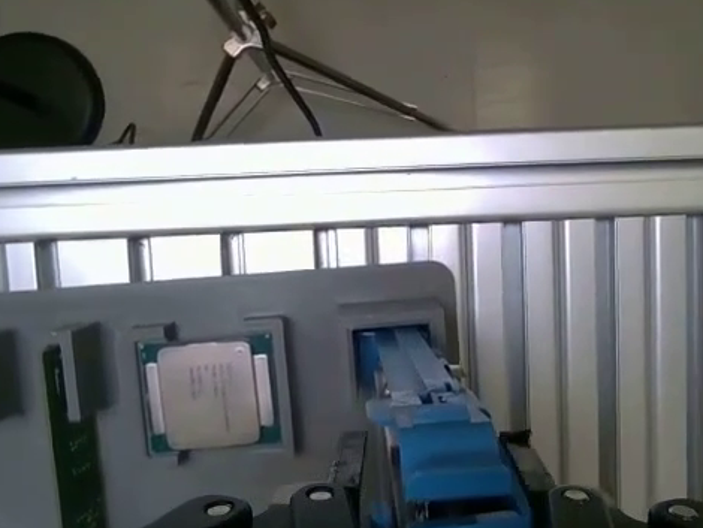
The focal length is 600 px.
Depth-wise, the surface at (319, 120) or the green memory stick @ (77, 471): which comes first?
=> the green memory stick @ (77, 471)
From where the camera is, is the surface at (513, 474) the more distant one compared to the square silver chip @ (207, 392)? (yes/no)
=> no
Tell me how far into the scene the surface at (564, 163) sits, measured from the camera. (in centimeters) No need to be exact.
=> 26 cm
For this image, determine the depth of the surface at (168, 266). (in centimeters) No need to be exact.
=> 26 cm
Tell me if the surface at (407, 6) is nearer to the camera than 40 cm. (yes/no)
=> no
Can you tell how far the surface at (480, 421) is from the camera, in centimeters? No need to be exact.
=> 13 cm
